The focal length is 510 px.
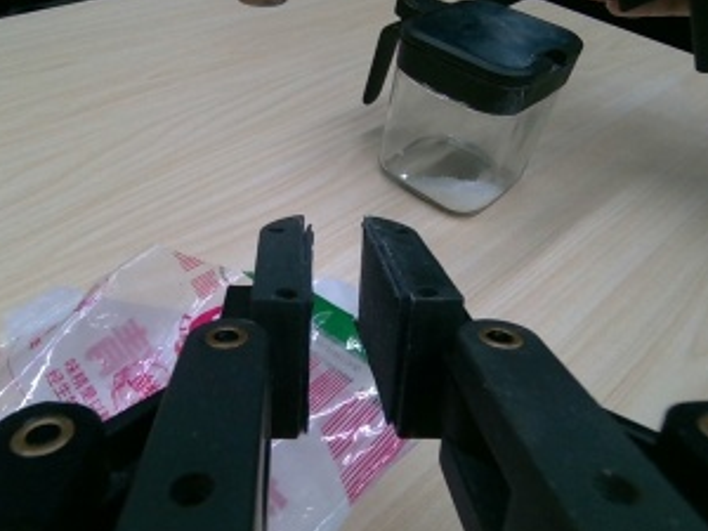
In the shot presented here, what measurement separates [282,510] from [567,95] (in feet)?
1.283

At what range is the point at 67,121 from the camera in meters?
0.319

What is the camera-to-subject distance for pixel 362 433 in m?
0.153

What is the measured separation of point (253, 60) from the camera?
1.325 ft

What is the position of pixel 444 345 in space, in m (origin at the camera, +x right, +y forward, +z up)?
(0.014, 0.083, -0.013)

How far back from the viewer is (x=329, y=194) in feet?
0.983

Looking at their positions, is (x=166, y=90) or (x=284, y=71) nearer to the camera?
(x=166, y=90)

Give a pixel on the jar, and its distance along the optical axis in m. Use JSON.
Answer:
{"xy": [466, 109], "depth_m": 0.256}

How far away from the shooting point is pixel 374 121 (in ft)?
1.183

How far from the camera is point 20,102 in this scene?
32.8 cm

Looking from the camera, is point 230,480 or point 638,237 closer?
point 230,480

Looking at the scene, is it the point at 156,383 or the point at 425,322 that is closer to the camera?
the point at 425,322

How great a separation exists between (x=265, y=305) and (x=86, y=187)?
0.812ft

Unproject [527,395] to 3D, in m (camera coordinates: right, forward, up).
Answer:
(0.021, 0.066, -0.016)

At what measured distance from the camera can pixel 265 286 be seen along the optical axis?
0.083 meters

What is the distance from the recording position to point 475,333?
3.08 inches

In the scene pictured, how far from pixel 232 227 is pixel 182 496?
0.230 meters

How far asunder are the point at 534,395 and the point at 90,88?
1.257ft
